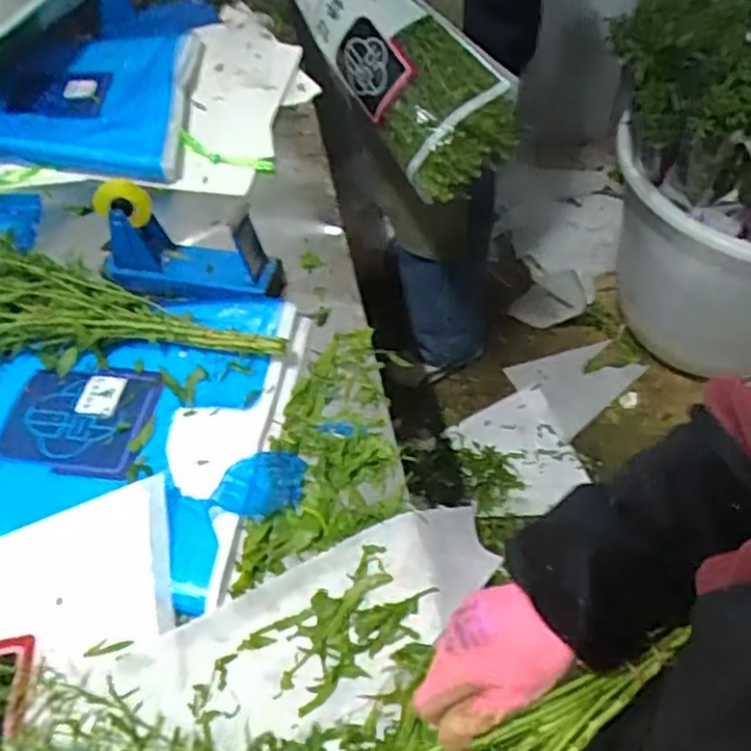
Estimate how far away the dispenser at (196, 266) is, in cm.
79.9
